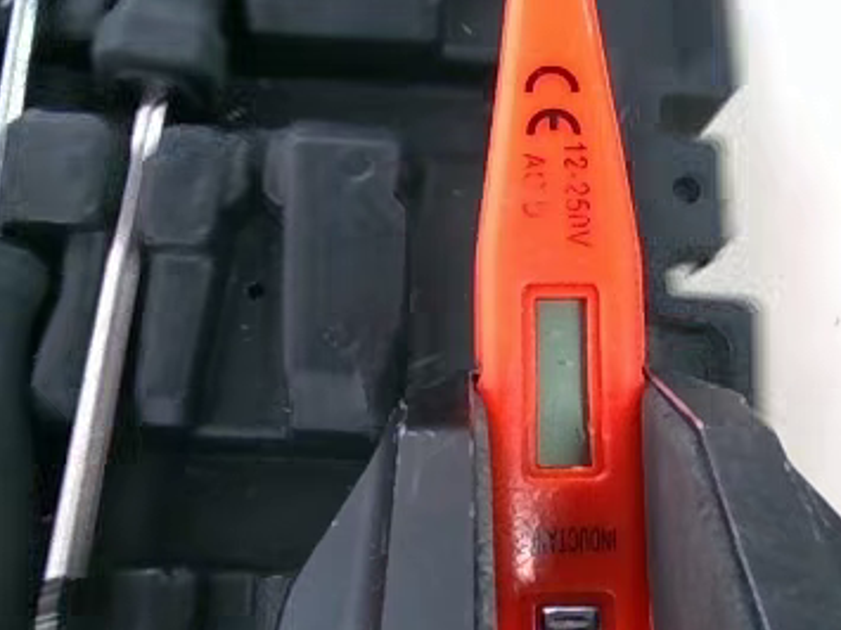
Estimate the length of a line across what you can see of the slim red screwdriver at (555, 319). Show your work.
Actual span ≈ 1.7 cm
Edge pixels: (477, 322), (643, 317)
Span in pixels = sqrt((643 - 477)^2 + (322 - 317)^2) = 166 px
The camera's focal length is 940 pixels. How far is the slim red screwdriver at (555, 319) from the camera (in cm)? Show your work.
Depth = focal length * actual span / span in pixels = 940 * 1.7 / 166 = 9.6 cm
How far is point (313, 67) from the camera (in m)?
0.171
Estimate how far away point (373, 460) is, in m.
0.082
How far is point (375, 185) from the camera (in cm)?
15.2
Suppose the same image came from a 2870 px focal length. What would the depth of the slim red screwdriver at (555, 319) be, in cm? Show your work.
Depth = focal length * actual span / span in pixels = 2870 * 1.7 / 166 = 29.4 cm
